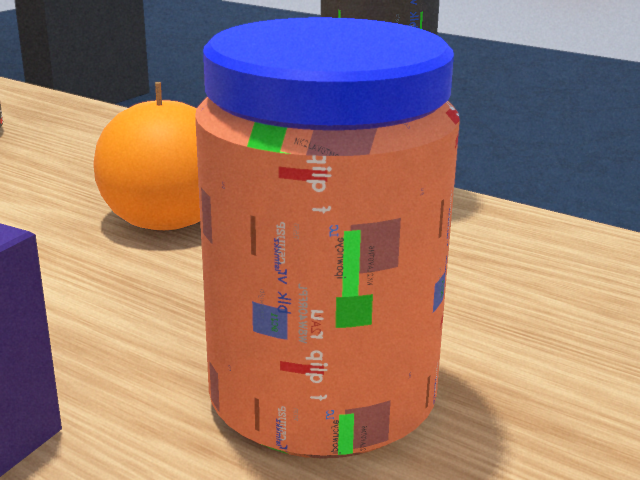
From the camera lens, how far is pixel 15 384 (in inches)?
10.02

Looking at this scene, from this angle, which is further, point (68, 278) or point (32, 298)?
point (68, 278)

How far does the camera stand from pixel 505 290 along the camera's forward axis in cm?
36.6

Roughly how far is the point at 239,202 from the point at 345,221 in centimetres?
2.9

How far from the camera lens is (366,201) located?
227 millimetres

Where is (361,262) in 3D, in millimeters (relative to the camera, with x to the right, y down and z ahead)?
(11, 6, 235)

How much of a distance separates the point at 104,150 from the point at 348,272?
19.1 cm

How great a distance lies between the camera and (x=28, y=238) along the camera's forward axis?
247mm

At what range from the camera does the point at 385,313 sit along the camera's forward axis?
0.802 feet

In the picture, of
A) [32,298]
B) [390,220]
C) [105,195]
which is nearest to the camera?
[390,220]

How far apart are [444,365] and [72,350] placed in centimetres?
13.3

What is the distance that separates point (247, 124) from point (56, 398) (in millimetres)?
108

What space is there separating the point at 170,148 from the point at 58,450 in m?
0.152

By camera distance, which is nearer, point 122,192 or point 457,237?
point 122,192

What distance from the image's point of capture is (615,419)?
28.8 cm

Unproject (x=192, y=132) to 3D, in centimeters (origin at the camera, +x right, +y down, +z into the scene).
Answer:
(-5.6, -4.7, 38.8)

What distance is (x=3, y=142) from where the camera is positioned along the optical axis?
52.3cm

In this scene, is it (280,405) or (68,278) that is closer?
(280,405)

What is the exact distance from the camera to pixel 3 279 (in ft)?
0.793

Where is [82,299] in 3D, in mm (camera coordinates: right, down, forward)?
(-94, 24, 354)

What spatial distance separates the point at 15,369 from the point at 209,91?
0.097 metres

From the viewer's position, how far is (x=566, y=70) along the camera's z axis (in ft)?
14.358

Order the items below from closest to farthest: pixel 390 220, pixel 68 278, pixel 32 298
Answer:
pixel 390 220 → pixel 32 298 → pixel 68 278
